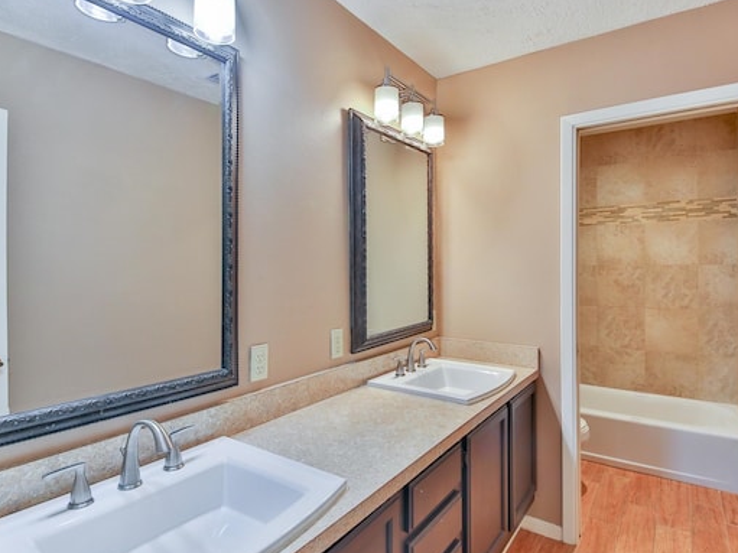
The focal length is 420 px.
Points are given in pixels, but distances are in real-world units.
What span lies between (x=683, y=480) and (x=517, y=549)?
1.31 m

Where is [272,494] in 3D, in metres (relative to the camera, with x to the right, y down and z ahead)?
(-0.23, 0.53, 1.03)

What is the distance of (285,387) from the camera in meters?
1.51

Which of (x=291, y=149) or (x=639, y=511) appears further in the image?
(x=639, y=511)

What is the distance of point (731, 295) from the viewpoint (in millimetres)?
2943

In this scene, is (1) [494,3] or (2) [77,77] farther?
(1) [494,3]

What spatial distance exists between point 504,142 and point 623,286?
197 cm

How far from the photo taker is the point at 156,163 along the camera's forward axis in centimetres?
119

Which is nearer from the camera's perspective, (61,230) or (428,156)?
(61,230)

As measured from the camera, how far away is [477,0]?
1.70 metres

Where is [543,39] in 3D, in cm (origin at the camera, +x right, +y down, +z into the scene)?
(85, -116, 198)

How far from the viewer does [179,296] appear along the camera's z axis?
4.09ft

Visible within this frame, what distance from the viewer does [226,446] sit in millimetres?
1200

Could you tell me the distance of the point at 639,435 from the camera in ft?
8.70

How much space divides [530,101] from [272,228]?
1.53 m

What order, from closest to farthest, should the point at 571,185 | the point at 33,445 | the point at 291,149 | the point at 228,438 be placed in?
the point at 33,445
the point at 228,438
the point at 291,149
the point at 571,185

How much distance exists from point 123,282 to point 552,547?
2221 mm

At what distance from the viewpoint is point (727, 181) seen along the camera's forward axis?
293 cm

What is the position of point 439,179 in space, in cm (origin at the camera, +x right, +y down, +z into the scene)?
(42, -57, 244)

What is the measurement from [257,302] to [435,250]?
1.27 m

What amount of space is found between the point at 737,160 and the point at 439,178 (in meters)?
2.30

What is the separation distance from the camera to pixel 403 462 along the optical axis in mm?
1131

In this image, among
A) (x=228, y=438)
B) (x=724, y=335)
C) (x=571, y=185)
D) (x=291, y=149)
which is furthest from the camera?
(x=724, y=335)
